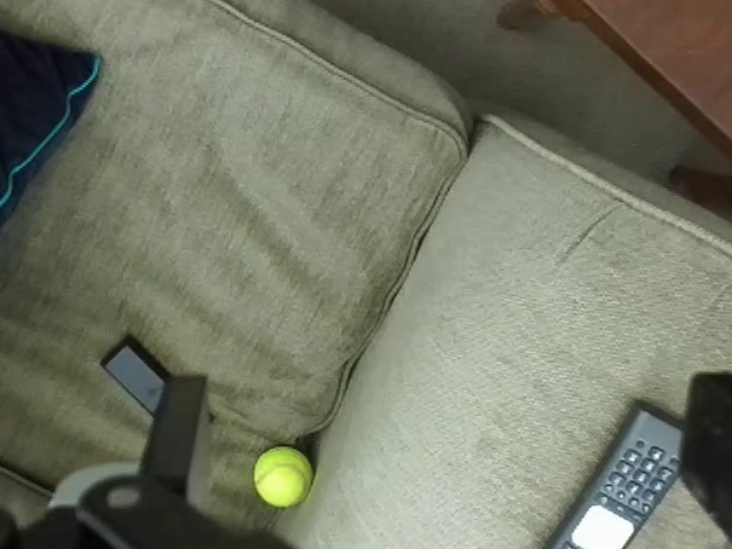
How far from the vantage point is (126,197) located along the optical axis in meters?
0.602

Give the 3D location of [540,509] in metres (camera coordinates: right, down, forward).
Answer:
(0.100, 0.137, 0.526)

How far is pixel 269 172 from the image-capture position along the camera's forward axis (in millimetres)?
599

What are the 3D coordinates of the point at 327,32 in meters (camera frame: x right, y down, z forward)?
(-0.027, -0.165, 0.606)

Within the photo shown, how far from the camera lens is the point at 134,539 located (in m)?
0.103

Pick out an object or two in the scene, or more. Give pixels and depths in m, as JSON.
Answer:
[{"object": "tennis ball", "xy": [282, 477], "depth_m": 0.615}]

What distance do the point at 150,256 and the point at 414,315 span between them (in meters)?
0.187

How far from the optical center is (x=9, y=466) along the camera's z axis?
2.103 feet

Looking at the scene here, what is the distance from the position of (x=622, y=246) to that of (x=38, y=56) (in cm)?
37.8

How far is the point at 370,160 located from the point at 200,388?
18.19 inches

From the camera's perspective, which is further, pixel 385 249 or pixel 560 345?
pixel 385 249

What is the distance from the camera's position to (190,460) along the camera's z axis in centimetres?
12.5

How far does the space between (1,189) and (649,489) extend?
16.37 inches

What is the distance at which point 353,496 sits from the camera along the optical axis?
1.905ft

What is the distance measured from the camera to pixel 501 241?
551mm

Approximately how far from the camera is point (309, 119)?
1.952ft

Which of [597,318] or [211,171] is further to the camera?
[211,171]

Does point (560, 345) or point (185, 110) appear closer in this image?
point (560, 345)
